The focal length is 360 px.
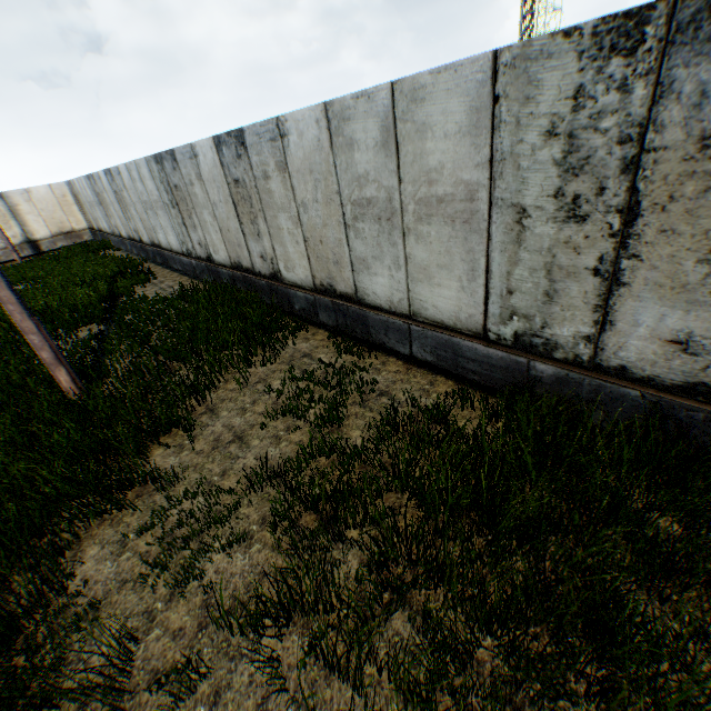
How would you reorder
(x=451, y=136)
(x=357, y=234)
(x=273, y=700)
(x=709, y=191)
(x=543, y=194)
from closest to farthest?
(x=273, y=700)
(x=709, y=191)
(x=543, y=194)
(x=451, y=136)
(x=357, y=234)

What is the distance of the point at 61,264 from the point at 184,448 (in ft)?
57.7

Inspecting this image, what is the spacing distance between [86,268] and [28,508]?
14.4 metres

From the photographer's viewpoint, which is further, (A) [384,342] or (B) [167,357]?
(B) [167,357]

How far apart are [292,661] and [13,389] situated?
25.0 feet

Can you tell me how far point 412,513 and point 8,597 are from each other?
3.85 metres

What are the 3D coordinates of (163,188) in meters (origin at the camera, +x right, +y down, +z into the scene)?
(-5.70, -4.98, 10.58)

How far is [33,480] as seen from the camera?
4480 mm

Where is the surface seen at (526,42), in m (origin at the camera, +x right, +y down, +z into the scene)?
(1.42, -2.60, 2.96)

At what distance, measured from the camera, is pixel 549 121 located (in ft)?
10.1

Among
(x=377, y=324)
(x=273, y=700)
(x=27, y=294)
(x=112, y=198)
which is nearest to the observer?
(x=273, y=700)

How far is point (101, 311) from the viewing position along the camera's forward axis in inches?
410

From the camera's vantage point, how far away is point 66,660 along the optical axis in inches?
118

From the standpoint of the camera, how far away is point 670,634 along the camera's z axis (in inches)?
90.8

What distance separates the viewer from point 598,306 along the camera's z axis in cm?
347

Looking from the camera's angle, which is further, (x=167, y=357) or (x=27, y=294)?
(x=27, y=294)

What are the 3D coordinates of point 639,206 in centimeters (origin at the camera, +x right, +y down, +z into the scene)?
(232, -122, 291)

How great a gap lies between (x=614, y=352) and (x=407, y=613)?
123 inches

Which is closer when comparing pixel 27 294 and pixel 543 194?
pixel 543 194

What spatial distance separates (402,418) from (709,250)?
3185 millimetres

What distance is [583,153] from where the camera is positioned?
3.01 m

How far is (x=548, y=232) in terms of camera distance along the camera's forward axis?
11.5ft

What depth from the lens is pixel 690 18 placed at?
7.54 feet
